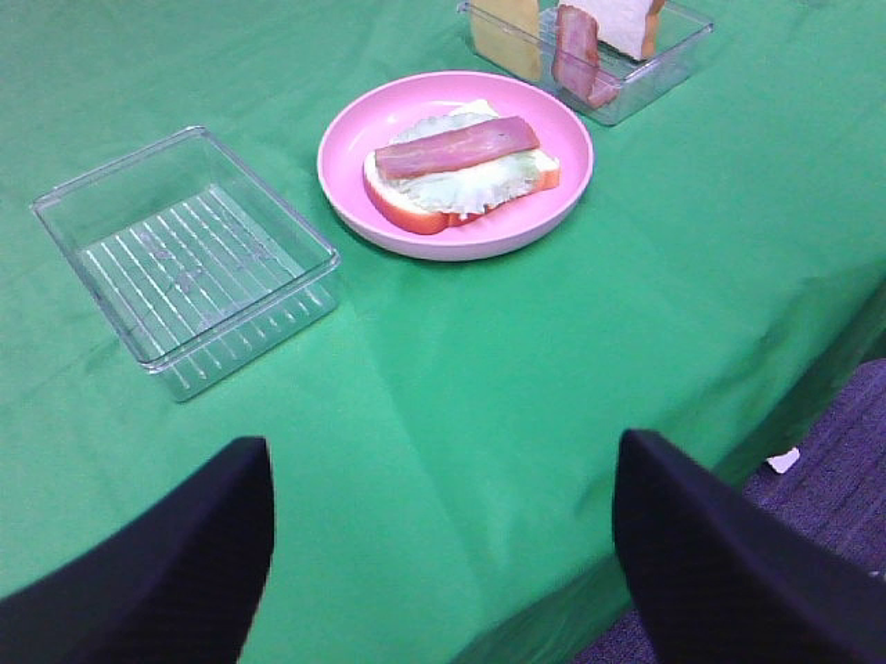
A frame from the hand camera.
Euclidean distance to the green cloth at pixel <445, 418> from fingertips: 28.9 cm
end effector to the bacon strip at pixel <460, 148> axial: 42.9 cm
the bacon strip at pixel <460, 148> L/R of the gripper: right
